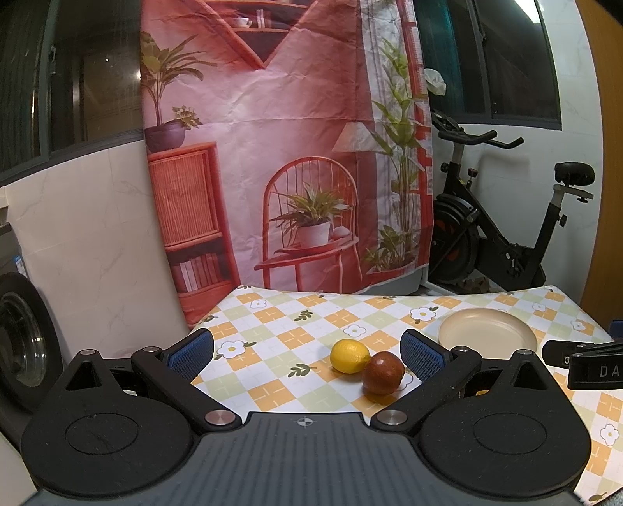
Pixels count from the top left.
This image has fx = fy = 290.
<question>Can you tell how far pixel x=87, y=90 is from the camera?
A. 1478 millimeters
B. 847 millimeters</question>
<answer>B.</answer>
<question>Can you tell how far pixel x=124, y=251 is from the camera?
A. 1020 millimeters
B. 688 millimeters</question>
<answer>A.</answer>
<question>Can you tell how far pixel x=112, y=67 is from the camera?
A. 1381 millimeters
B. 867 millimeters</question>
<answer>B.</answer>
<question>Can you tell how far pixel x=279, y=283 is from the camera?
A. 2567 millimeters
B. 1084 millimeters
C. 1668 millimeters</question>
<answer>B.</answer>
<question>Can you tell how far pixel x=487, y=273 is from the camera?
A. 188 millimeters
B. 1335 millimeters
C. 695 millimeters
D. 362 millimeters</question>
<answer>B.</answer>
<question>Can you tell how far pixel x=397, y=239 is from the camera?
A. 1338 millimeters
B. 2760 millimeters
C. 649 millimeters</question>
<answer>A.</answer>
